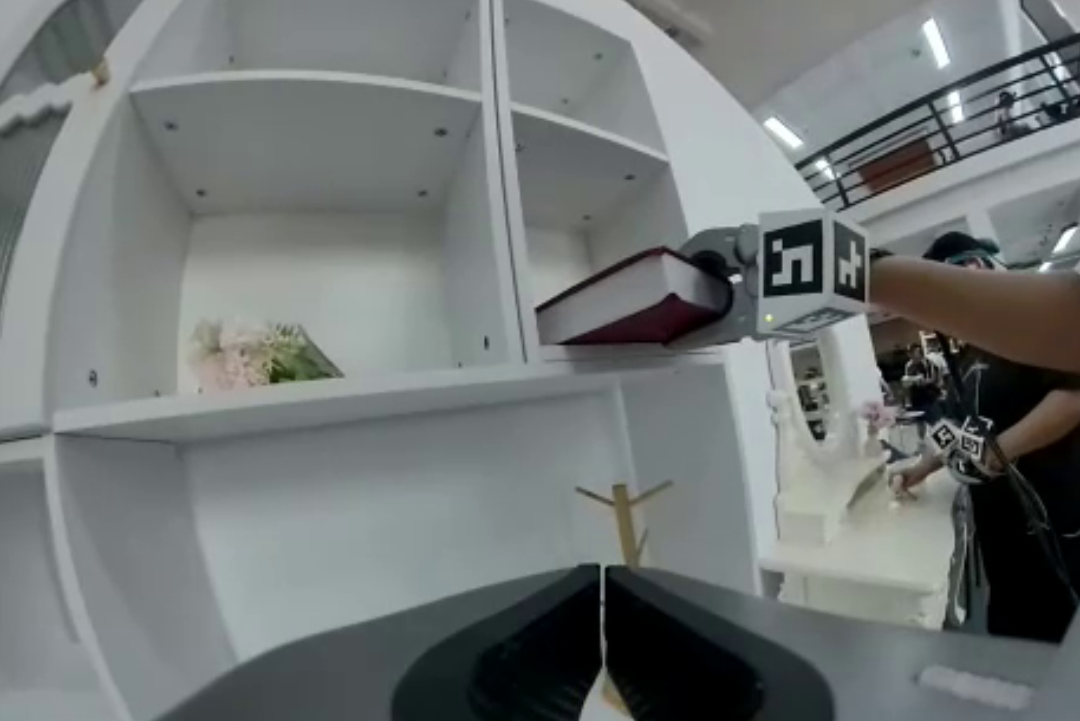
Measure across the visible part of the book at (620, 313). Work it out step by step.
True span ≈ 15.0 cm
Edge pixels: (559, 344), (705, 271)
Span in pixels = √((705 − 559)² + (344 − 271)²) = 163 px
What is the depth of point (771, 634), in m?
0.064
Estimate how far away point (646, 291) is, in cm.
28.1
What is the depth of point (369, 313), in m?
0.443
